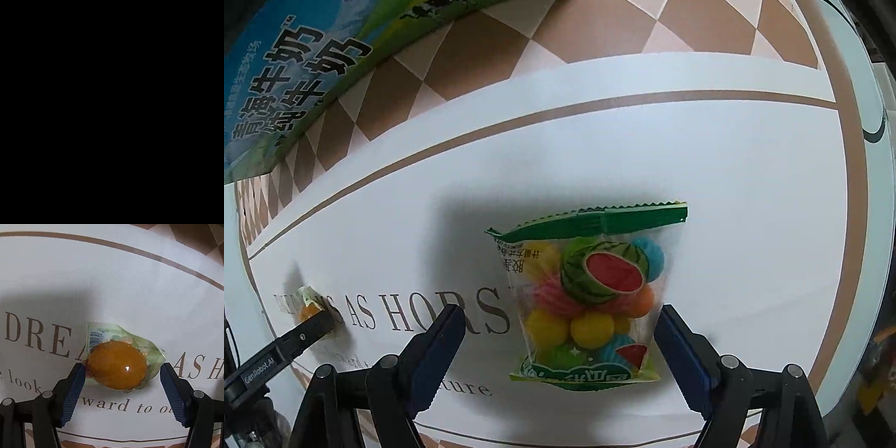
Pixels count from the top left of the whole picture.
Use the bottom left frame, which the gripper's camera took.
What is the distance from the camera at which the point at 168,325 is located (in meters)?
0.111

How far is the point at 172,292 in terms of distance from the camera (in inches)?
4.00

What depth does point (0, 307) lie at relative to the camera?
0.324ft

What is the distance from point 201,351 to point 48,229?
167 millimetres

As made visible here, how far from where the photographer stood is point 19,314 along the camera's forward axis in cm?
10.3

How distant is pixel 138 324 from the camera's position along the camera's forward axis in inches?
4.33

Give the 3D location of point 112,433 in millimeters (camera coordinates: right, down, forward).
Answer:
(-2, 119, 152)

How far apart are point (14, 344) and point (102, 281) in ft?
0.308

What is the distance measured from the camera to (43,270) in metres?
0.092

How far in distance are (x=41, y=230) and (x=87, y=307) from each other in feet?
0.238

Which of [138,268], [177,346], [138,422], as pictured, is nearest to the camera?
[138,268]

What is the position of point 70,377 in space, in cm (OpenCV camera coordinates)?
(-2.8, 2.8, 9.4)

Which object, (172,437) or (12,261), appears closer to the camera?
(12,261)

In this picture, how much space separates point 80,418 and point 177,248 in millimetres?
185

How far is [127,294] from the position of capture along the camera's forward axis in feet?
0.333

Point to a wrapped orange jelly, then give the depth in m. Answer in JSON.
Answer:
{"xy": [117, 369], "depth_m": 0.104}

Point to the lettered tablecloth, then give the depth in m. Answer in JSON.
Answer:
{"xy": [49, 278], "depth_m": 0.095}

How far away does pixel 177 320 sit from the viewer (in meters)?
0.109

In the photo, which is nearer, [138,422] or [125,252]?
[125,252]
